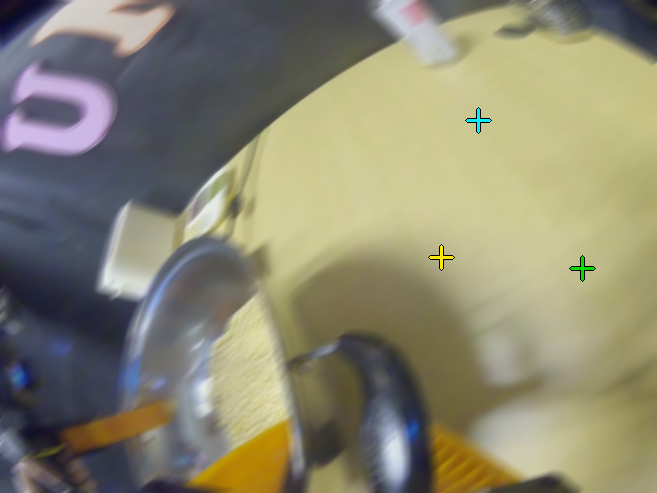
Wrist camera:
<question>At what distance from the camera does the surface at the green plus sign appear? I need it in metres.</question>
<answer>0.166 meters</answer>
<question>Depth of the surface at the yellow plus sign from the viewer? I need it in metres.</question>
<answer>0.251 meters</answer>
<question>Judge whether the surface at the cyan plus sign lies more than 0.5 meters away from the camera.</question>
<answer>No</answer>
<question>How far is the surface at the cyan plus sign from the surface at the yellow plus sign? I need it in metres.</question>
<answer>0.180 meters</answer>
